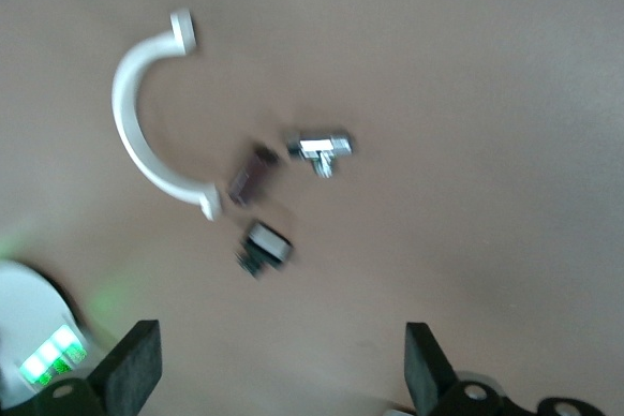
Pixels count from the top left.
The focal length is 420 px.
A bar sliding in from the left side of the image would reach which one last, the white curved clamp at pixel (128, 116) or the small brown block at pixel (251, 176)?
The small brown block.

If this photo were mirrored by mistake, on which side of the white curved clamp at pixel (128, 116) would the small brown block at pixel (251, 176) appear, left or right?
Left.

